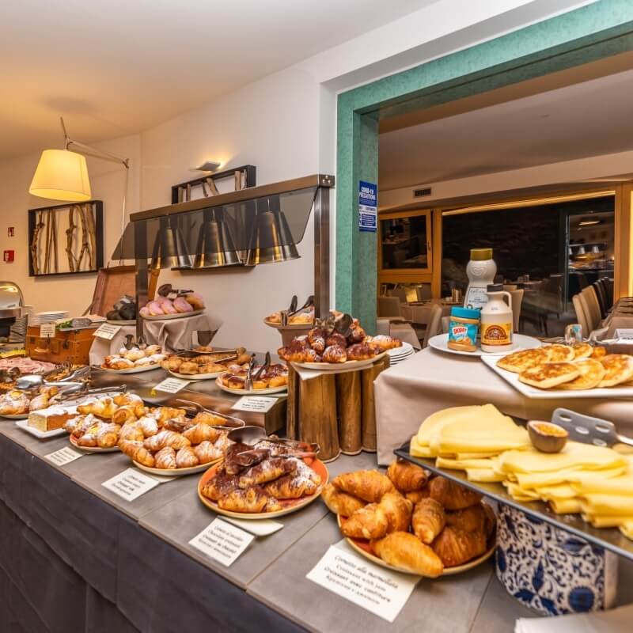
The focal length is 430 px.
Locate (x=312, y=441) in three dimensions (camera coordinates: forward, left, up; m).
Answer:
(1.06, 0.01, -0.31)

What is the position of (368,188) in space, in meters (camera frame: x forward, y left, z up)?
(2.78, -0.34, 0.83)

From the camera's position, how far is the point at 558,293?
20.9 feet

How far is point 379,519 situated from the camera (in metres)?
0.69

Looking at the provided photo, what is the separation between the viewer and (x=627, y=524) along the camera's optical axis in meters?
0.48

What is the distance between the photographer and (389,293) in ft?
24.2

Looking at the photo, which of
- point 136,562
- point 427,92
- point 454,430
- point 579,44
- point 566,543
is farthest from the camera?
point 427,92

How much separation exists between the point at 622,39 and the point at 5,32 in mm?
3081

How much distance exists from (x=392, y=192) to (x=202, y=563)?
671 centimetres

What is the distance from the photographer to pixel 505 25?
2.03 m

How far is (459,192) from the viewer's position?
6.17m

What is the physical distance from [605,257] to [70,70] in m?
6.28

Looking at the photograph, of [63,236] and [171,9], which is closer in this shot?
[171,9]

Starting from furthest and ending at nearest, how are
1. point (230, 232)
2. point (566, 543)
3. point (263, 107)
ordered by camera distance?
point (263, 107)
point (230, 232)
point (566, 543)

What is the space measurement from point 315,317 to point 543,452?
2.84ft

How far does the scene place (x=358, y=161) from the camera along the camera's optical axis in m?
2.72

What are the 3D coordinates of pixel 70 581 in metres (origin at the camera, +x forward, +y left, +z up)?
(1.04, 0.60, -0.64)

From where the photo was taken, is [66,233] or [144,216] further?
[66,233]

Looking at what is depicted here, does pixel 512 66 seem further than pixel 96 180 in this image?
No

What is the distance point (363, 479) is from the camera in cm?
78

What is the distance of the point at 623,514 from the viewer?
50 cm

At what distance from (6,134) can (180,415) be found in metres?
4.05

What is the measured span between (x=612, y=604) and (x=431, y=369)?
1.66 feet
